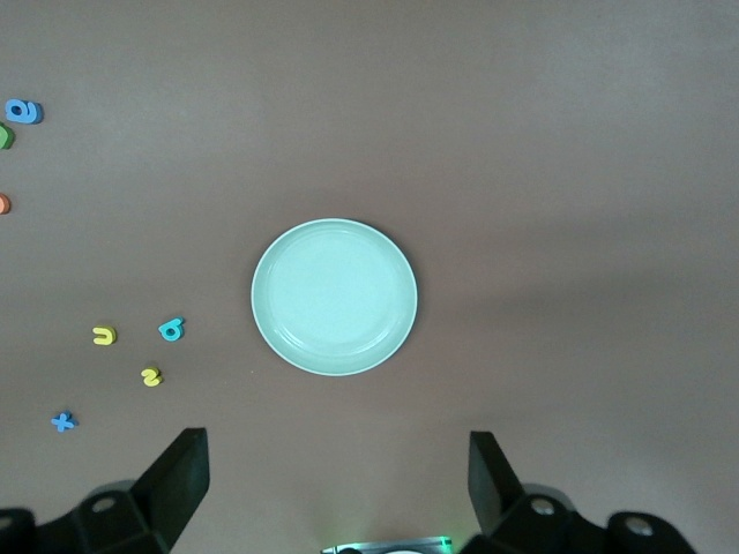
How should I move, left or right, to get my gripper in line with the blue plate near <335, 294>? left
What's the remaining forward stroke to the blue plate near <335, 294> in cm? 39.5 centimeters
